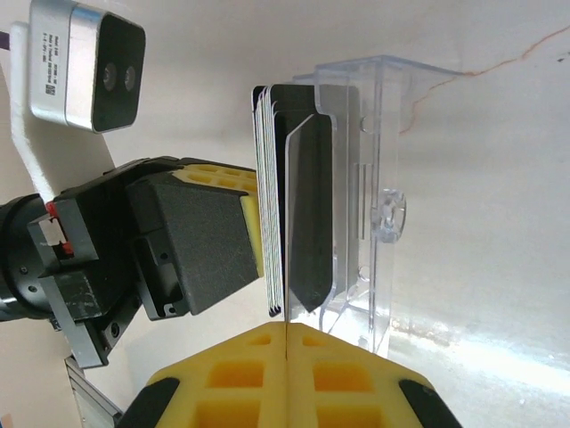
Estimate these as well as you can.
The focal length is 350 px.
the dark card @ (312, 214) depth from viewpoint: 13.1 centimetres
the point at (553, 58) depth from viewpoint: 14.5 centimetres
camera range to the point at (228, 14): 24.3 centimetres
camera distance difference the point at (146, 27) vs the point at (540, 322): 12.8 centimetres
